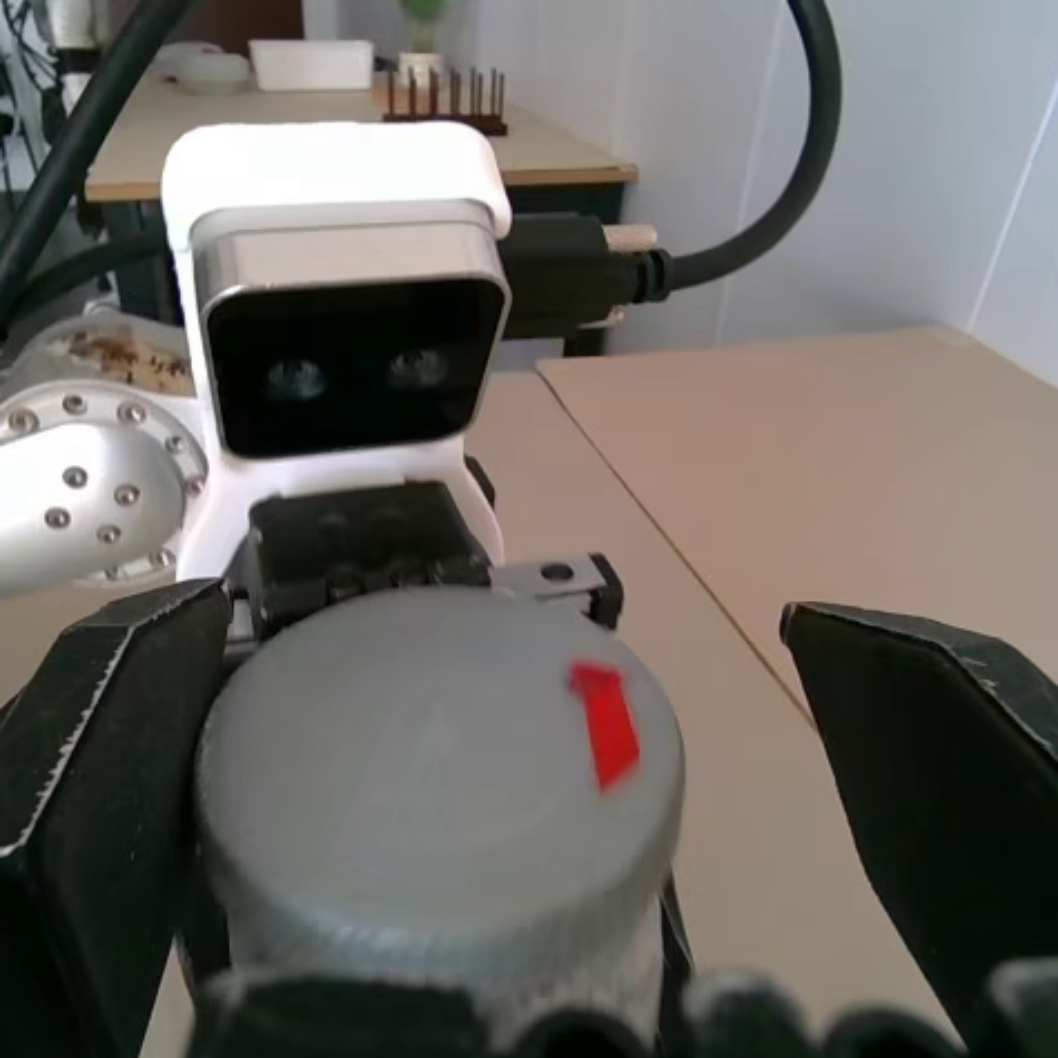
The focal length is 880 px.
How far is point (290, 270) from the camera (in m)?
0.113
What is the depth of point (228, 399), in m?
0.129
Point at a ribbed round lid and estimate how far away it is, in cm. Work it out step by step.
Pixel: (408, 814)
Edges: (198, 762), (680, 805)
Span in pixels = √((680 − 198)² + (805 − 762)²) = 484 px
Actual span ≈ 4.6 cm
Distance from the camera = focal length × actual span ÷ span in pixels = 880 × 4.6 ÷ 484 = 8.4 cm
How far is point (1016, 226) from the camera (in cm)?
75.2
